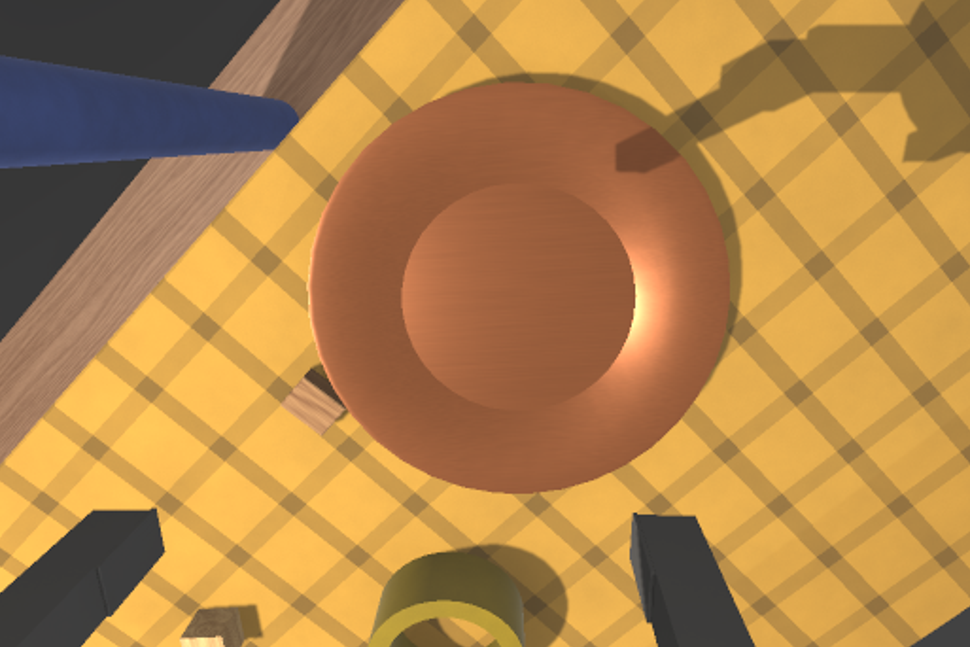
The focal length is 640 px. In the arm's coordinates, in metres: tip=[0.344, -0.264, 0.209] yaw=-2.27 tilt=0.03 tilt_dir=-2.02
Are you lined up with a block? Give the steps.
Block: at (314, 402)
Where the gripper would land: (459, 291)
Error right in the picture ≈ -0.085 m
Error up in the picture ≈ -0.064 m
Picture right, in the arm's axes = (cos(yaw), sin(yaw)) = (cos(-2.27), sin(-2.27)) = (-0.644, -0.765)
Picture up, in the arm's axes = (-sin(yaw), cos(yaw)) = (0.765, -0.644)
Move = error right × picture right + error up × picture up = -0.085 × (-0.644, -0.765) + (-0.064) × (0.765, -0.644) = (0.006, 0.106) m
Goal = tip + move = (0.344, -0.264) + (0.006, 0.106) = (0.350, -0.158) m
Distance to move = √(0.006² + 0.106²) = 0.106 m
Lined up (within 0.02 m)? 0.106 ≥ 0.02, so no
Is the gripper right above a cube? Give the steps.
Cube: at (212, 640)
Where the gripper would land: (459, 291)
Error right in the picture ≈ -0.163 m
Error up in the picture ≈ -0.227 m
Picture right, in the arm's axes = (cos(yaw), sin(yaw)) = (cos(-2.27), sin(-2.27)) = (-0.644, -0.765)
Picture up, in the arm's axes = (-sin(yaw), cos(yaw)) = (0.765, -0.644)
Move = error right × picture right + error up × picture up = -0.163 × (-0.644, -0.765) + (-0.227) × (0.765, -0.644) = (-0.069, 0.271) m
Goal = tip + move = (0.344, -0.264) + (-0.069, 0.271) = (0.275, 0.007) m
Distance to move = √((-0.069)² + 0.271²) = 0.280 m
Lined up (within 0.02 m)? 0.280 ≥ 0.02, so no
